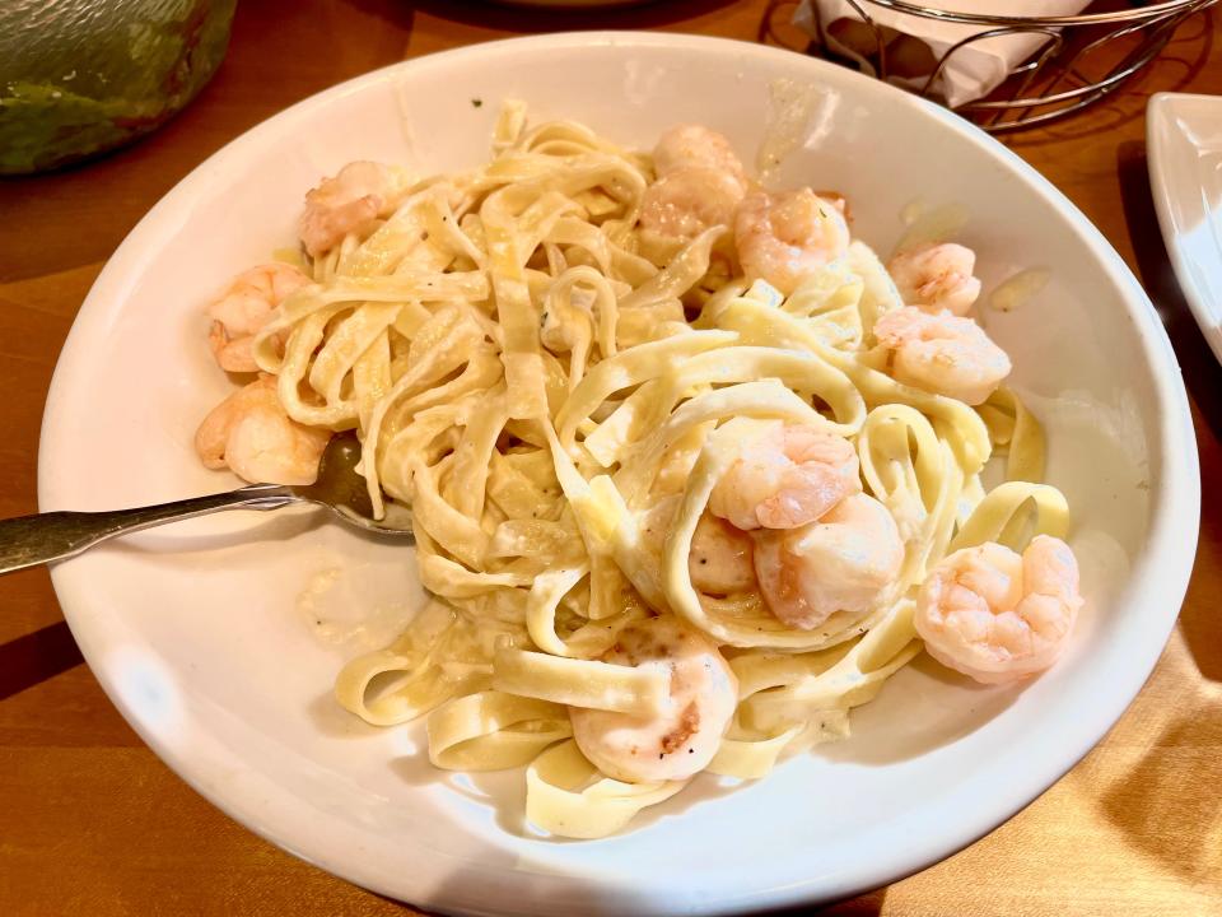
- width across the cooked shrimp @ (999, 609) (mm): 38
